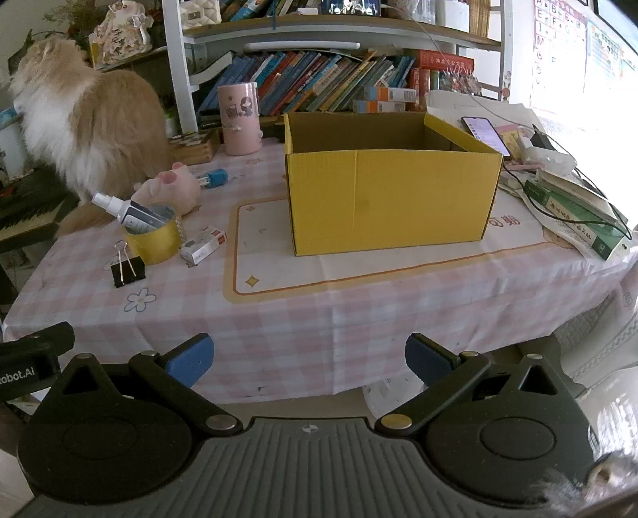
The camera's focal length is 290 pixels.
Is pixel (290, 385) at less than 200 millimeters from the camera? Reply YES or NO.
Answer:
NO.
Is pixel (363, 268) at less than 580 millimeters from the camera? Reply YES or NO.
Answer:
YES.
Is pixel (113, 309) at less than 580 millimeters from the camera? Reply YES or NO.
Answer:
YES.
Is pixel (71, 139) at less than 100 millimeters from the camera? Reply YES or NO.
Answer:
NO.
Is pixel (318, 248) at less than 200 millimeters from the camera? Reply YES or NO.
Answer:
NO.
Is pixel (264, 201) at less than 200 millimeters from the camera? Reply YES or NO.
Answer:
NO.
